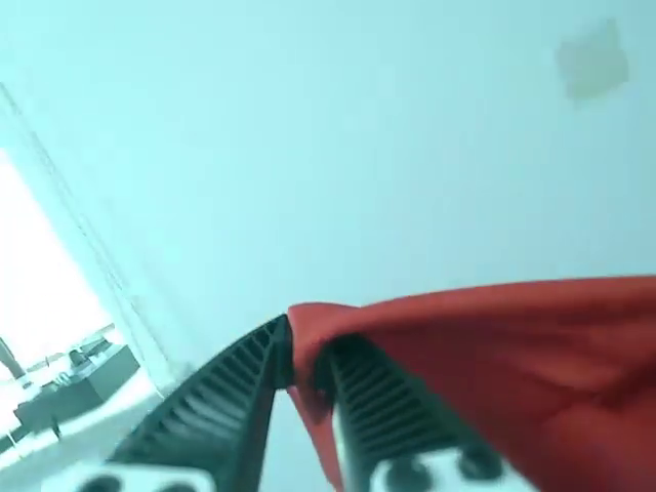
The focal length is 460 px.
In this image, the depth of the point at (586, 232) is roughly fifty-four centimetres.
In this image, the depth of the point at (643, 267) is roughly fifty-four centimetres.
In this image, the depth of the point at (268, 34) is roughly fifty-one centimetres.
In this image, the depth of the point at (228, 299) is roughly fifty-seven centimetres.
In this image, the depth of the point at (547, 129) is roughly fifty-two centimetres.
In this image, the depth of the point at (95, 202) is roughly fifty-five centimetres.
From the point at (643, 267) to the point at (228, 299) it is forty-nine centimetres.
